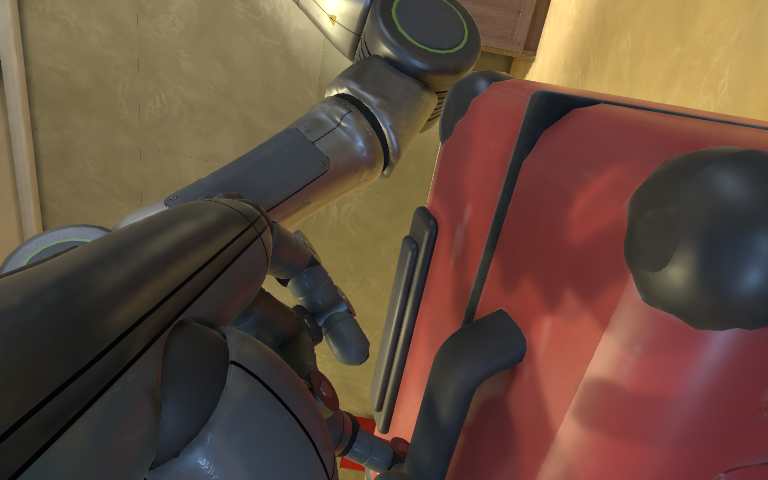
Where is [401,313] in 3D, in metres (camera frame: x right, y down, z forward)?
(0.012, 0.051, 0.317)

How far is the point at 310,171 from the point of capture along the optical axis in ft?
1.054

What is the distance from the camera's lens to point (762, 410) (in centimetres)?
14.5

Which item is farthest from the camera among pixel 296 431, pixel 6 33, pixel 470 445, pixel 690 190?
pixel 6 33

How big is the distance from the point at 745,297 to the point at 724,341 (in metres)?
0.017

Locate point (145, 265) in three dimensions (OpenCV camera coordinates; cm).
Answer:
(-4.5, 0.5, 8.6)

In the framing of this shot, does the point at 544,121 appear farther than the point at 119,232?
Yes

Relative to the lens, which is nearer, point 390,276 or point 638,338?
point 638,338

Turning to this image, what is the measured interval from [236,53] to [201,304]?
2.973 m

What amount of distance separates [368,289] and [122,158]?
185.1 cm

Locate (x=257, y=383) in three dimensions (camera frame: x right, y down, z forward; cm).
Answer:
(-2.4, 2.7, 8.6)

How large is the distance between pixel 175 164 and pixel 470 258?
10.245 feet

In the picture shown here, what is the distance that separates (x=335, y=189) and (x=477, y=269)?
0.143 metres

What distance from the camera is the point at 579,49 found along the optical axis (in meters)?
1.619

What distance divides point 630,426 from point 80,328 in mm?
160

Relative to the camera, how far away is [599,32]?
1.471m

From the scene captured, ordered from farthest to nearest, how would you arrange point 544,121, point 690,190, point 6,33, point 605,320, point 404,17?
point 6,33, point 404,17, point 544,121, point 605,320, point 690,190

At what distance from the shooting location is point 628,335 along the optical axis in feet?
0.483

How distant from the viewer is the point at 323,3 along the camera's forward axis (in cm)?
41.8

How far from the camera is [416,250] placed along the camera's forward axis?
0.296 metres

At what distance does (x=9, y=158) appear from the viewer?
2931 mm

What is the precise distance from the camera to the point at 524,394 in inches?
7.69

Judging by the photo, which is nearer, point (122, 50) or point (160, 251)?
point (160, 251)
